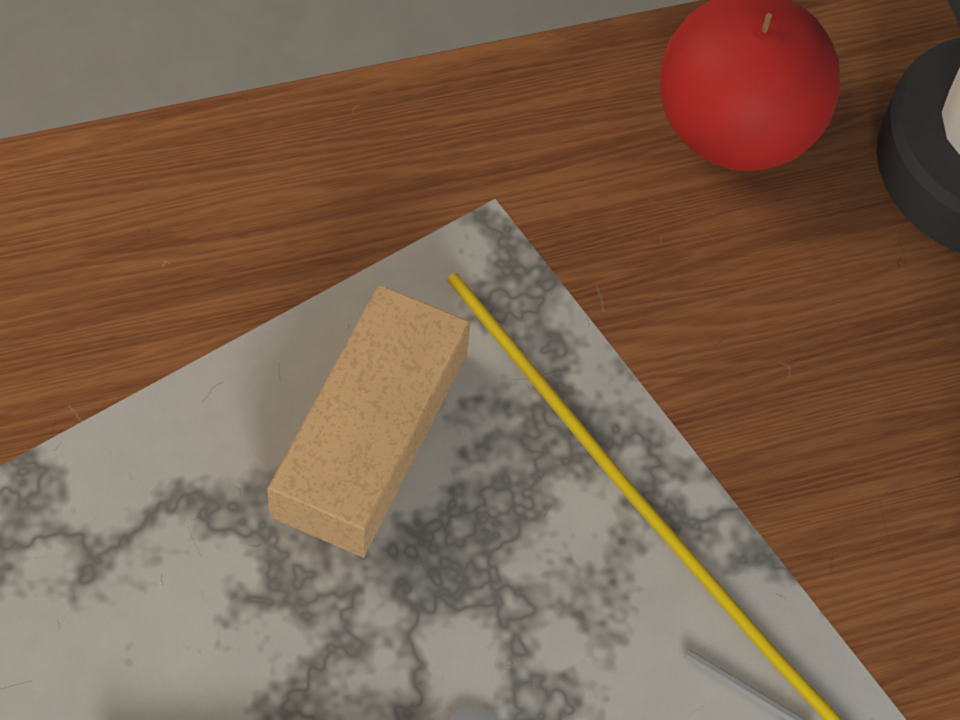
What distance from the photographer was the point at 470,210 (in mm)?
898

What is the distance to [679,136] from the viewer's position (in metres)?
0.894

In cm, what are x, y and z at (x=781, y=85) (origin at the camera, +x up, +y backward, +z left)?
(11.9, -85.7, -13.1)

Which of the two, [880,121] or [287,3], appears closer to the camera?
[880,121]

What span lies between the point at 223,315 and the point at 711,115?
231 millimetres

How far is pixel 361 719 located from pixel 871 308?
0.295m

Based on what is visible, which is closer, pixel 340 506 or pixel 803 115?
pixel 340 506

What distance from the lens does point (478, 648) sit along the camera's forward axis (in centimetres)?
79.8

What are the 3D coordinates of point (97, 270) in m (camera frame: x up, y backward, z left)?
(0.039, -0.872, 0.168)

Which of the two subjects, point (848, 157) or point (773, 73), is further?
point (848, 157)

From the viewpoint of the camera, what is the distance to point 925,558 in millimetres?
829

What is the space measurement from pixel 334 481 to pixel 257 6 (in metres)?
1.140

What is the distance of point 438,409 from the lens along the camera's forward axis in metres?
0.846

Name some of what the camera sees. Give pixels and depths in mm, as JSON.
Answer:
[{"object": "box", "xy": [369, 421], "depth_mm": 811}]

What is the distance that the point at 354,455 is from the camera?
0.803 metres

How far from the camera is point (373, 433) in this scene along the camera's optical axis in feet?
2.651

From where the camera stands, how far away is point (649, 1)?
1890 mm

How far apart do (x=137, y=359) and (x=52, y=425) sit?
4.6cm
